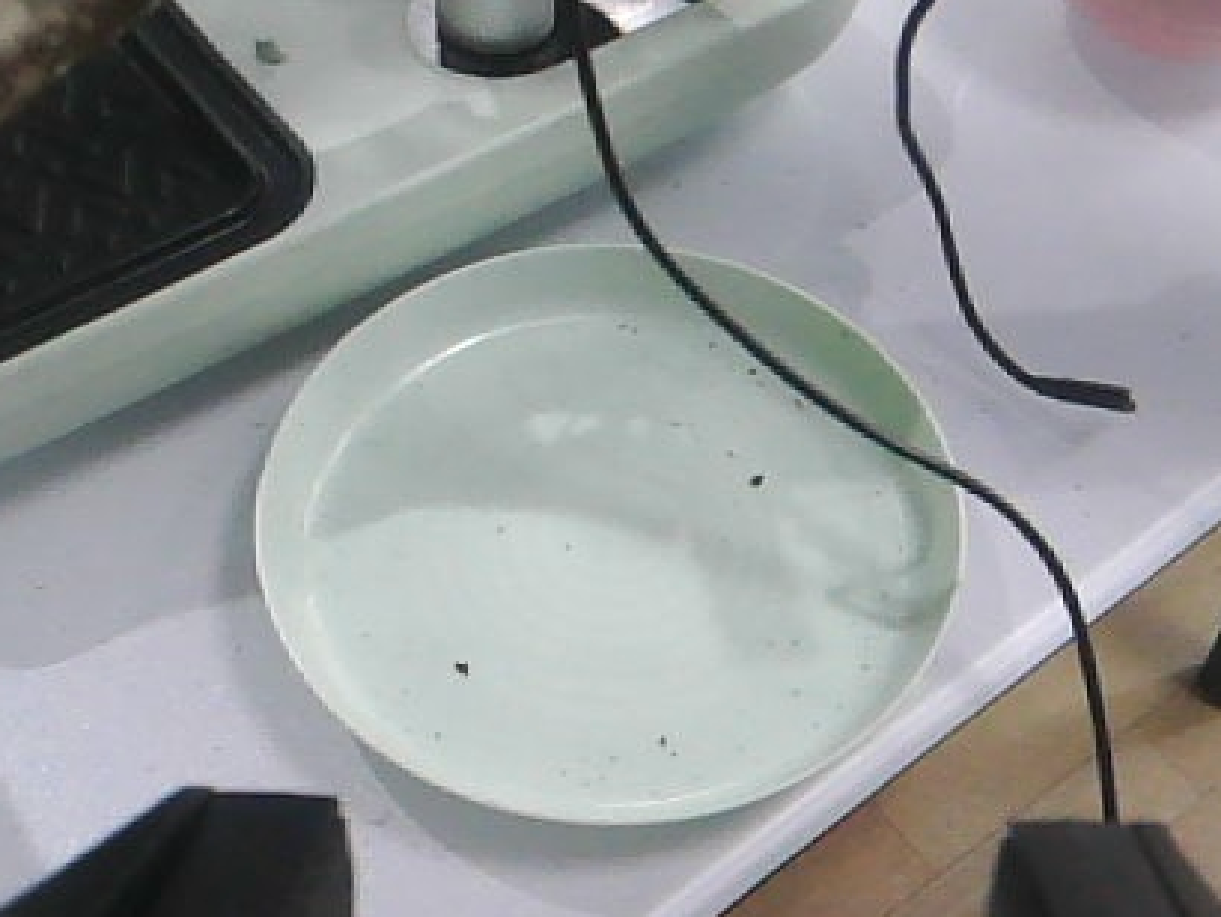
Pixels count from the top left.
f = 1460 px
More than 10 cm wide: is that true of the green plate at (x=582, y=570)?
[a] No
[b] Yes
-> [b] Yes
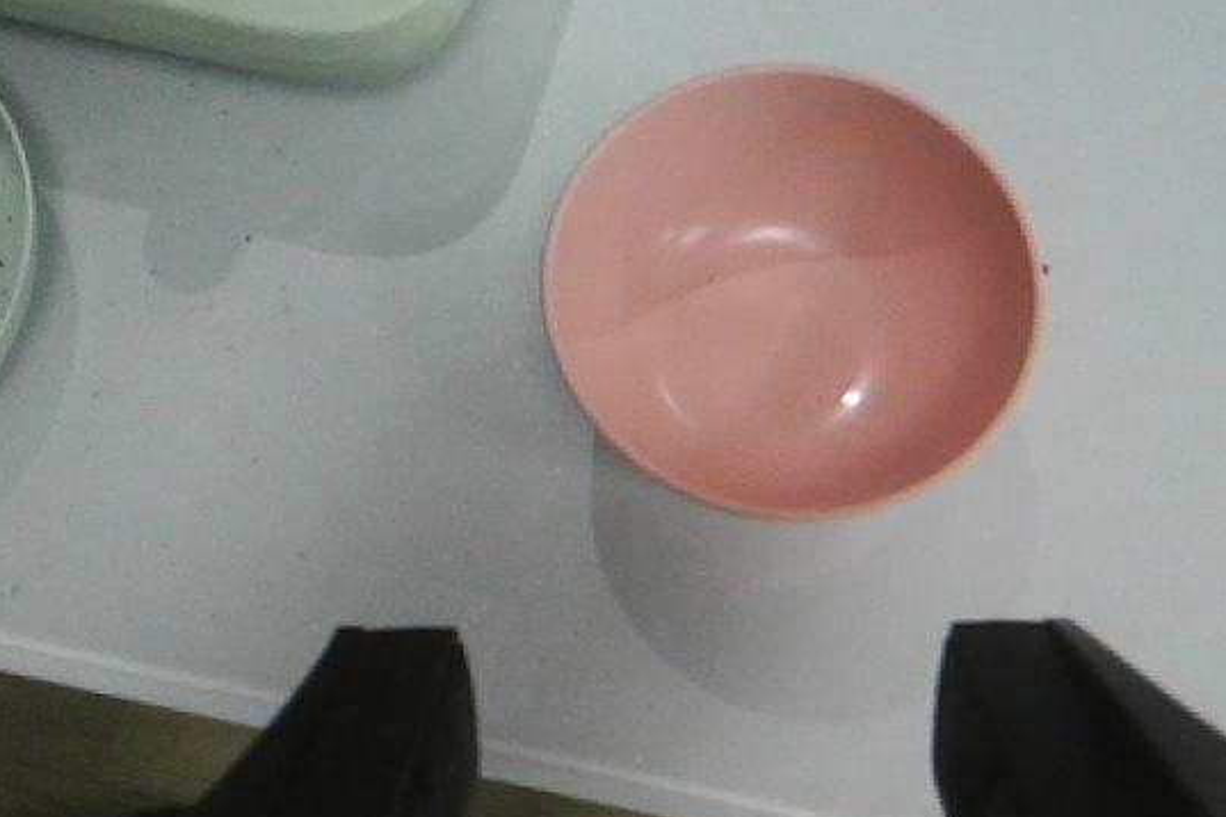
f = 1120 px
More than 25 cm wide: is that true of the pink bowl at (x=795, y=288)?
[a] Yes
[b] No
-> [b] No
